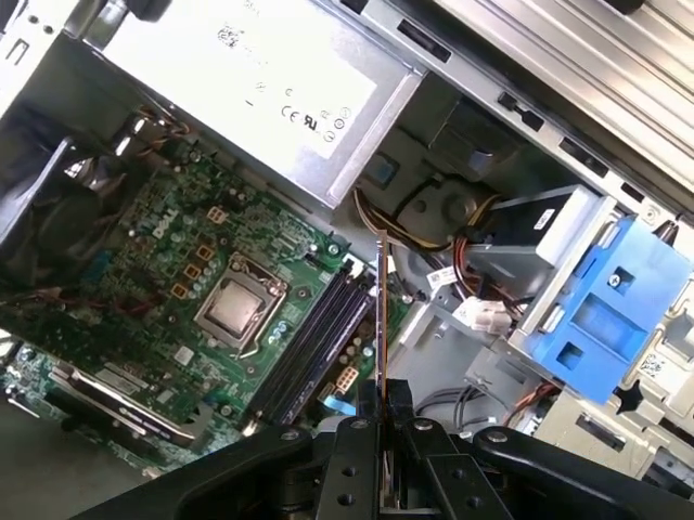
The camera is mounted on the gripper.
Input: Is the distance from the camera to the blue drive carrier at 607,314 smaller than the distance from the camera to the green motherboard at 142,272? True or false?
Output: True.
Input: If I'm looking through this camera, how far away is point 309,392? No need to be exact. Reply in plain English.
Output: Around 0.32 m.
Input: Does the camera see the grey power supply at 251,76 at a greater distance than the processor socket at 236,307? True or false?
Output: False.
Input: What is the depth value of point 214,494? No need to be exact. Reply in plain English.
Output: Point 214,494 sits about 0.09 m away.
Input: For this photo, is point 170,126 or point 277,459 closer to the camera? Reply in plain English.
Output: Should be point 277,459.
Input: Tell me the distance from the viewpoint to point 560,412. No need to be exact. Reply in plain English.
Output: 0.21 m from the camera.
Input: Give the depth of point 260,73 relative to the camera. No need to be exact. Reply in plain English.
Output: 0.20 m.
